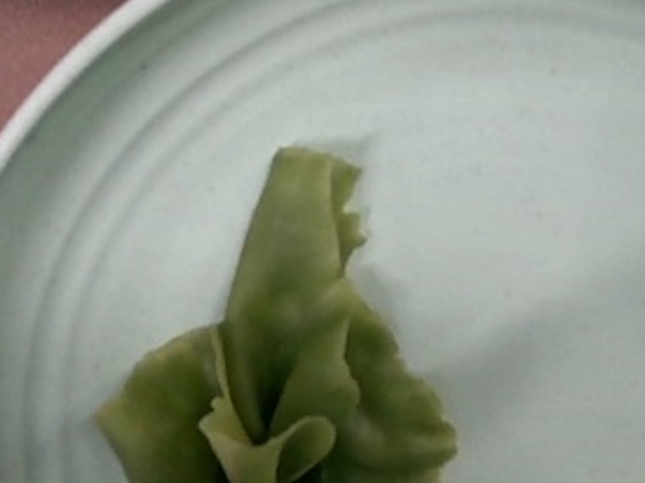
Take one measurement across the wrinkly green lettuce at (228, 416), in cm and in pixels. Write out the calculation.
Real size ~ 5.1 cm
Endpoints: (118, 457), (400, 354)
Size in pixels = sqrt((400 - 118)**2 + (457 - 354)**2) = 300 px
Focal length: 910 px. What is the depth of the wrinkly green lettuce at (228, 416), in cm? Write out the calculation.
Distance from the camera = focal length * real size / size in pixels = 910 * 5.1 / 300 = 15.5 cm
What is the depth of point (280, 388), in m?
0.151
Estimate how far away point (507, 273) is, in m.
0.156
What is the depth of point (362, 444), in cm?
15.5
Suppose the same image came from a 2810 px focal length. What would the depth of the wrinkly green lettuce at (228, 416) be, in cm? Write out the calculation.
Distance from the camera = focal length * real size / size in pixels = 2810 * 5.1 / 300 = 47.8 cm
